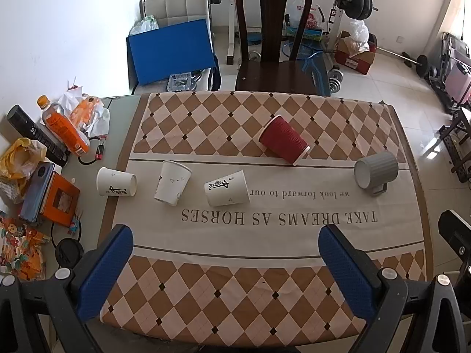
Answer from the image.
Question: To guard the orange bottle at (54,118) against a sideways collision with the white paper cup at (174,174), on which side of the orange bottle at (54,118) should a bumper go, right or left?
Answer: Right

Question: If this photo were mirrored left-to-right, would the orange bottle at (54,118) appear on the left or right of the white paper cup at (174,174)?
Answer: Right

